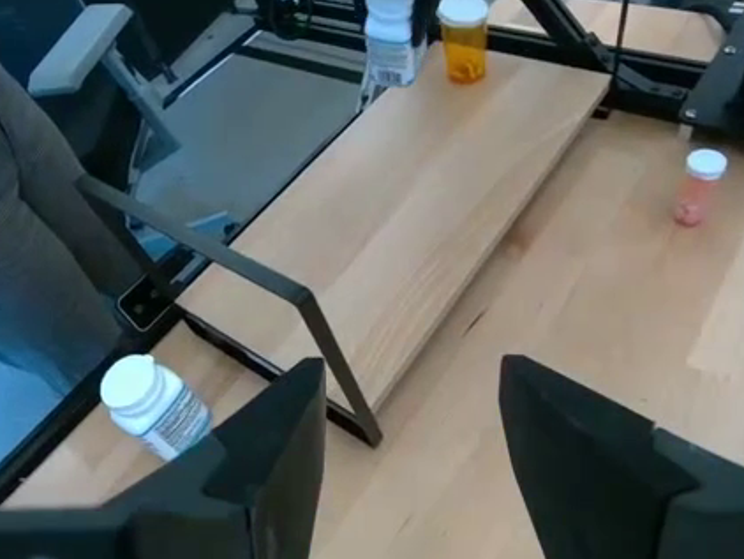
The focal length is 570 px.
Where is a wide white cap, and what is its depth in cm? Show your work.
Pixel: (131, 381)
Edges: (106, 405), (153, 362)
Apparent span = sqrt((153 - 106)**2 + (405 - 362)**2) = 64 px
True span ~ 4.0 cm
Distance from the camera = focal length * true span / apparent span = 570 * 4.0 / 64 = 35.6 cm
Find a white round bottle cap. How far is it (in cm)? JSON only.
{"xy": [464, 9], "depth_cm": 52.8}
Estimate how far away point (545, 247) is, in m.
0.486
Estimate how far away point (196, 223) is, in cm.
174.6
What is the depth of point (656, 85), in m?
0.546
